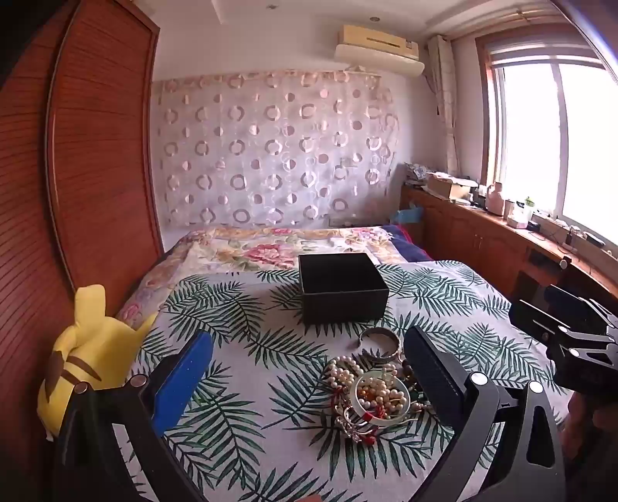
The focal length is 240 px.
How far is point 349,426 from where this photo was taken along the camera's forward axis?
19.4 centimetres

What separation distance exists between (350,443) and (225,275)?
1.310 ft

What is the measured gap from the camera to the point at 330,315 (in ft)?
1.123

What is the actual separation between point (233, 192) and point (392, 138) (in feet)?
5.283

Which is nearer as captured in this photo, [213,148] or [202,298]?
[202,298]

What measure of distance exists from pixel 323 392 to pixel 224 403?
0.373ft

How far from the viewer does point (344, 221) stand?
7.607 ft

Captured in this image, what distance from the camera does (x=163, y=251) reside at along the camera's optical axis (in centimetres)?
127.5

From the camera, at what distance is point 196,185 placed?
195.0cm

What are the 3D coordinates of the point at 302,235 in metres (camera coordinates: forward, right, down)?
(1.493, -0.039, -0.170)

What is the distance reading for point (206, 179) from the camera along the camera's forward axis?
6.383ft

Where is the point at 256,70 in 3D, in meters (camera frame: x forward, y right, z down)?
(1.572, -0.466, -1.721)

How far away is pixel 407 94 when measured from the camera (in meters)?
1.796

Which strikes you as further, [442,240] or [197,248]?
[442,240]

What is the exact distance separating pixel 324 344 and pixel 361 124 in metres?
2.171

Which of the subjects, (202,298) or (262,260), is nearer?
(202,298)

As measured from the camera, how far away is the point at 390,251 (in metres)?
1.306

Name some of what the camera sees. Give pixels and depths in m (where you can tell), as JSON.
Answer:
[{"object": "jewelry", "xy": [371, 390], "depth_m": 0.227}, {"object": "palm-leaf cloth", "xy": [247, 425], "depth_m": 0.200}, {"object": "black box", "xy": [342, 288]}]
